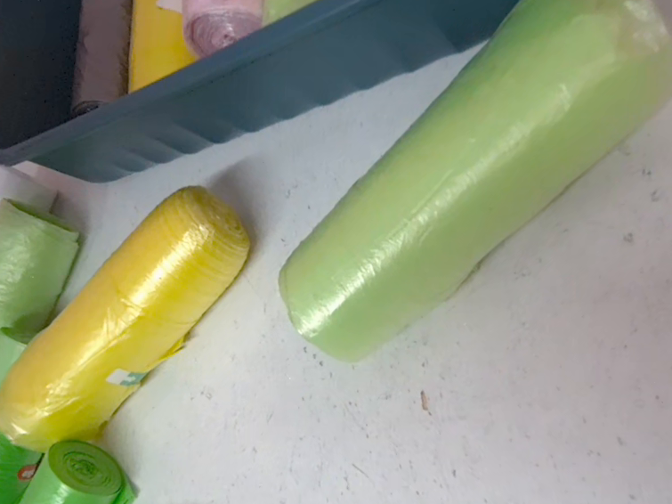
Q: A vertical line starts at the photo's centre and slides sideways. To cross the yellow roll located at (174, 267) before reaching a side edge, which way should it slide, left or right?
1) left 2) right
A: 1
Q: Is the right half of the image free of the yellow roll?
1) yes 2) no
A: 1
